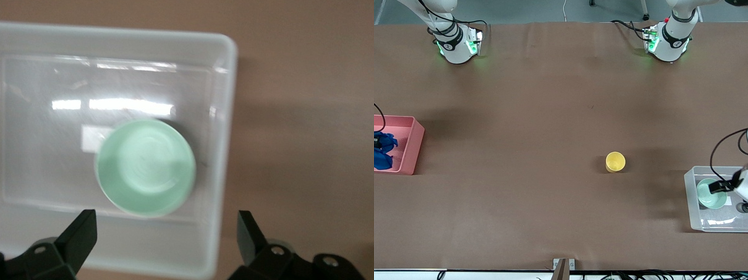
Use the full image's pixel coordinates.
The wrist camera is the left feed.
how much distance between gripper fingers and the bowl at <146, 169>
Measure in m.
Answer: ~0.167 m
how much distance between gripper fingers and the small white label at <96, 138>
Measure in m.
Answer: ~0.201 m
